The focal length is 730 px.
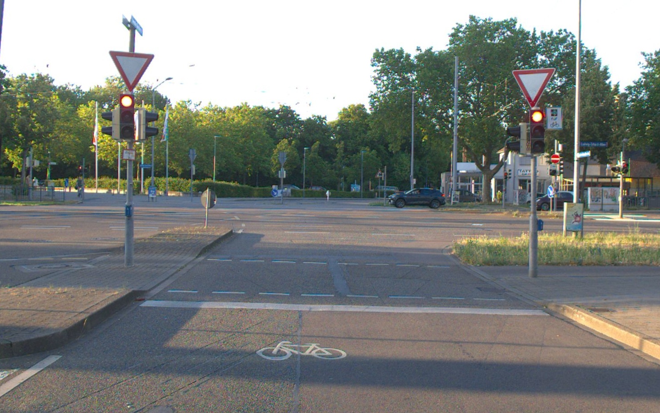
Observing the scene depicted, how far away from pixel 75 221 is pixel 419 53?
152ft

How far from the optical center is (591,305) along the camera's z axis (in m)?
9.97

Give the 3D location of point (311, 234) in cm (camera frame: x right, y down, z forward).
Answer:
(-62, 89, 2431)

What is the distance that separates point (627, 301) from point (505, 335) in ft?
9.48

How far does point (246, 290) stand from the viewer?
11495 millimetres

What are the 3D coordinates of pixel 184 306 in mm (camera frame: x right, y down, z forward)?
(-1948, 1272, 9785)

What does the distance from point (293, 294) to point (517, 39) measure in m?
61.8

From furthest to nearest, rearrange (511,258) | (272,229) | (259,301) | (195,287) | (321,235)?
(272,229) > (321,235) > (511,258) > (195,287) > (259,301)

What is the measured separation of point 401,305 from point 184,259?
6531 mm

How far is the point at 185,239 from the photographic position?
19.2 metres

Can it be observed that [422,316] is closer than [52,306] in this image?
No

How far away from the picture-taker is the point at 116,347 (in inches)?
284

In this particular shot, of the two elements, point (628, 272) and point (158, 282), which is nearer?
point (158, 282)

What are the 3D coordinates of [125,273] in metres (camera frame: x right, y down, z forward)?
(-3.68, 1.14, 13.17)

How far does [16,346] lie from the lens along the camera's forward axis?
6.72 metres

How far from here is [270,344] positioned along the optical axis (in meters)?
7.64

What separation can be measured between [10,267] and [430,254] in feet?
32.2

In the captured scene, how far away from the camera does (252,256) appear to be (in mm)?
16630

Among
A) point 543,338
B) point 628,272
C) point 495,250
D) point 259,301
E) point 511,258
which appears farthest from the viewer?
point 495,250

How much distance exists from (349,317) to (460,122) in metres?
66.1

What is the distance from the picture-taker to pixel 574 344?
786cm

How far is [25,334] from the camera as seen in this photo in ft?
23.2
